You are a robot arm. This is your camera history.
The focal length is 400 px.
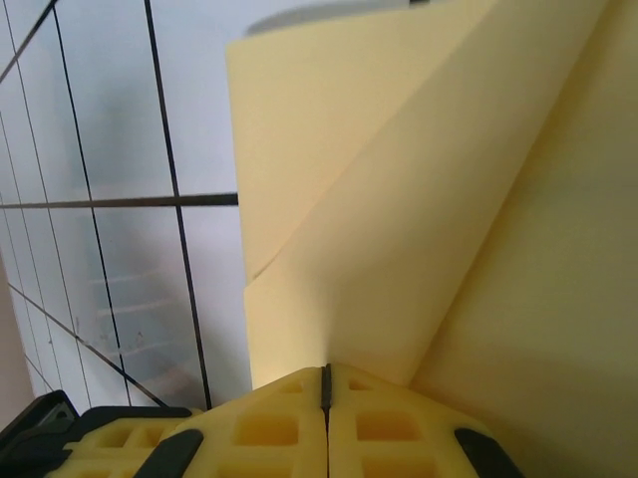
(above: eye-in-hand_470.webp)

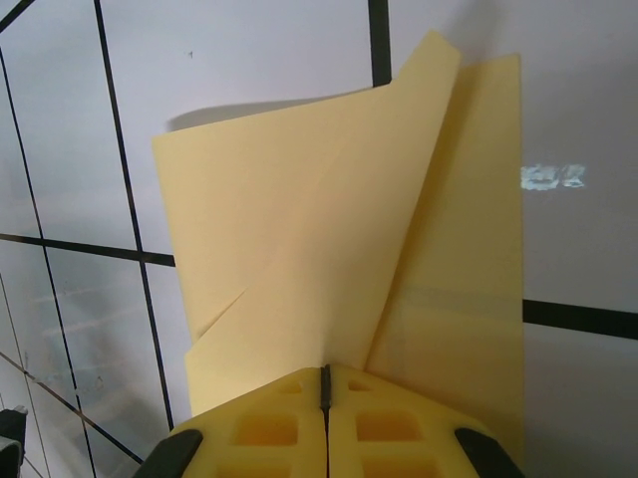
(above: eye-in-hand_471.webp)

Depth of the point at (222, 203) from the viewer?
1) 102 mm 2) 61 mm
1

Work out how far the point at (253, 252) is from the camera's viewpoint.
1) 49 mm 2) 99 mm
2

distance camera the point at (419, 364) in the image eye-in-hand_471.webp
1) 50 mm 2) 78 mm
2

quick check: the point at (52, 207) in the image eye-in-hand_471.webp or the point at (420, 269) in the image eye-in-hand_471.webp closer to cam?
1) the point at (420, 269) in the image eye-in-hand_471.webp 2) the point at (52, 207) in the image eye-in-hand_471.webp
1

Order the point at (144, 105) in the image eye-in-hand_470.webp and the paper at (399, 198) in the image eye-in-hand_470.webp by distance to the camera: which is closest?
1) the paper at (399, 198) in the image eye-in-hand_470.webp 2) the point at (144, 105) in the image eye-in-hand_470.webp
1

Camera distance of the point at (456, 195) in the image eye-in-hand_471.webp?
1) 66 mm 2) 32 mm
1

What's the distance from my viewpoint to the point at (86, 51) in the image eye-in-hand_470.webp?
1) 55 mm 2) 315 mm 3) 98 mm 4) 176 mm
4

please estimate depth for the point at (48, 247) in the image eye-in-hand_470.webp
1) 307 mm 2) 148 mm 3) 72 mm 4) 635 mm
1

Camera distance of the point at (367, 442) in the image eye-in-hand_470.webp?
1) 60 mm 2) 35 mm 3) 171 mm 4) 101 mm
1

